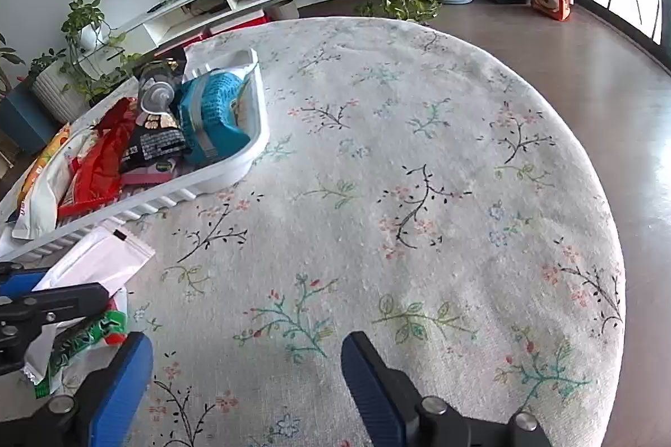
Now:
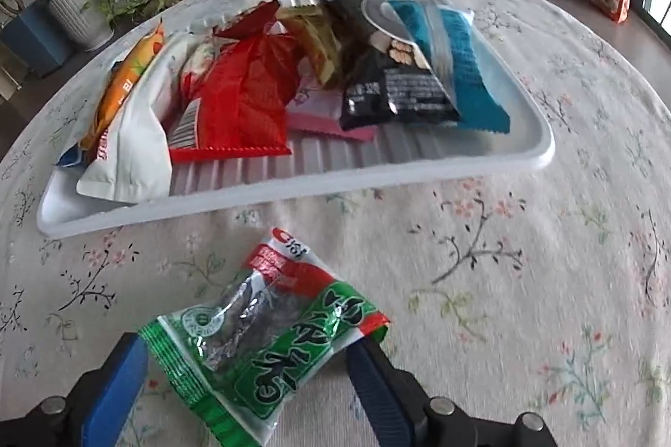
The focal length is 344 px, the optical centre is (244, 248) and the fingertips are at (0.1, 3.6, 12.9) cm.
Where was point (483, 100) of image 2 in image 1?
[226, 132]
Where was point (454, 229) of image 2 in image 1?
[201, 226]
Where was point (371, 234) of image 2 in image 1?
[152, 240]
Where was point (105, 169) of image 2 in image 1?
[24, 221]
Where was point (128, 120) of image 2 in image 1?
[35, 192]
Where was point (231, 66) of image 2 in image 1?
[96, 149]
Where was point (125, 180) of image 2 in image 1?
[34, 227]
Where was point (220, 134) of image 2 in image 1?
[81, 194]
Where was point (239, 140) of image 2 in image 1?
[89, 196]
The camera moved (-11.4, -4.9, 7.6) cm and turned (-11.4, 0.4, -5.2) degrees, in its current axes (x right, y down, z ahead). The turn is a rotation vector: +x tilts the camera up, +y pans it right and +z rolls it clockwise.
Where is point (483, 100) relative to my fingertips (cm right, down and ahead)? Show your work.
Same point in image 1: (226, 132)
Lens distortion: too large to triangulate
Depth by eye ≈ 11.8 cm
Right of the camera ≈ 10.9 cm
Down from the camera ≈ -6.8 cm
Offset = (right, down, depth) - fingertips = (10.9, -6.8, 11.8) - (0.1, 3.6, 12.9) = (10.8, -10.4, -1.1) cm
Would closing now pinch that exact spot? no
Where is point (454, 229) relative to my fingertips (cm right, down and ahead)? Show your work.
Same point in image 1: (201, 226)
Lens distortion: too large to triangulate
Depth by eye ≈ 12.7 cm
Right of the camera ≈ 9.0 cm
Down from the camera ≈ -0.8 cm
Offset = (right, down, depth) - fingertips = (9.0, -0.8, 12.7) - (0.1, 3.6, 12.9) = (8.9, -4.4, -0.2) cm
Would closing now pinch that exact spot? no
